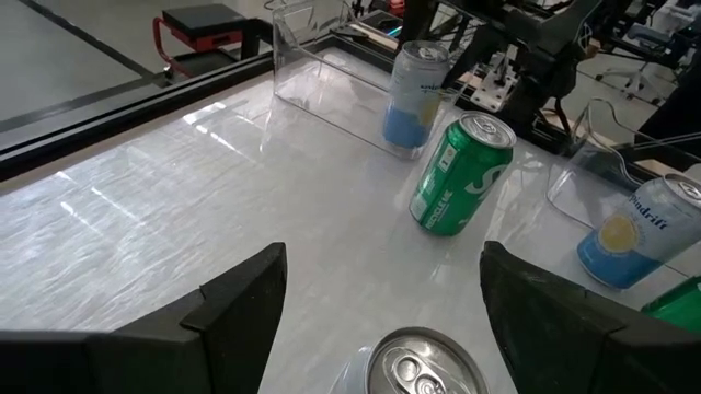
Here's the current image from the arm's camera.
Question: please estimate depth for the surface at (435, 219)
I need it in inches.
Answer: 14.4

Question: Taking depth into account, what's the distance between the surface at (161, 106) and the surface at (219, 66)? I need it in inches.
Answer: 73.3

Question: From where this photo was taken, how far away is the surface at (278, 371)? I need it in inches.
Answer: 10.0

